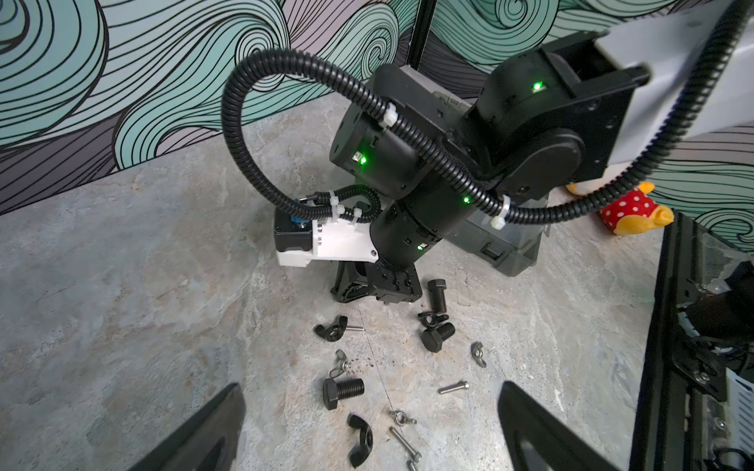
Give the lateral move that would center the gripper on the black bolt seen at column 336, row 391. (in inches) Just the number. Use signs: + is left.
+1.4

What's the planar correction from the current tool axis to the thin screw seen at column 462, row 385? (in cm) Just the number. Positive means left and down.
-10.3, +18.8

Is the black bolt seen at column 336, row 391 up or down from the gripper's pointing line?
down

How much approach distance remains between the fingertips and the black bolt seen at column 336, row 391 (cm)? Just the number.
10.9

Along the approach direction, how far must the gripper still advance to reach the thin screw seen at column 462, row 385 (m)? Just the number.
0.138

